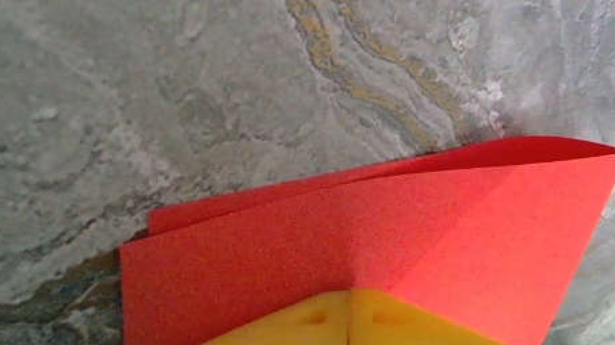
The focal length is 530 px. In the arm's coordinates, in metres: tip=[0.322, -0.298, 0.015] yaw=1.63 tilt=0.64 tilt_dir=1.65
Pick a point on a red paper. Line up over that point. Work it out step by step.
Red paper: pixel (438, 227)
Going straight down, the gripper lands at: (339, 316)
Offset right in the image ≈ 0.019 m
Offset up in the image ≈ 0.014 m
Image right, in the arm's axes = (cos(yaw), sin(yaw)) = (cos(1.63), sin(1.63)) = (-0.059, 0.998)
Image up, in the arm's axes = (-sin(yaw), cos(yaw)) = (-0.998, -0.059)
Move = offset right * image right + offset up * image up = 0.019 * (-0.059, 0.998) + 0.014 * (-0.998, -0.059) = (-0.015, 0.018) m
New position = tip + move = (0.322, -0.298) + (-0.015, 0.018) = (0.307, -0.280) m
Length of the move = sqrt((-0.015)^2 + 0.018^2) = 0.023 m
Already lined up (within 0.02 m)? 0.023 >= 0.02, so no
